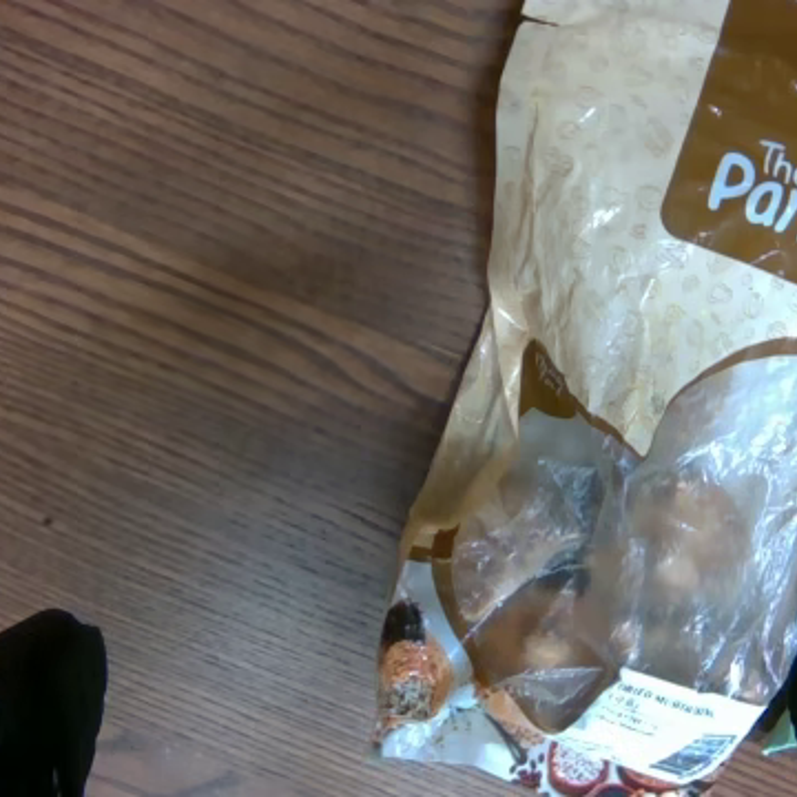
what's the forward distance to the brown snack bag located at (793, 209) from the fingertips along the gripper's axis
[inches] Number only. -> 3.5
Which way to the brown snack bag from the tool tip, left or right? -> right
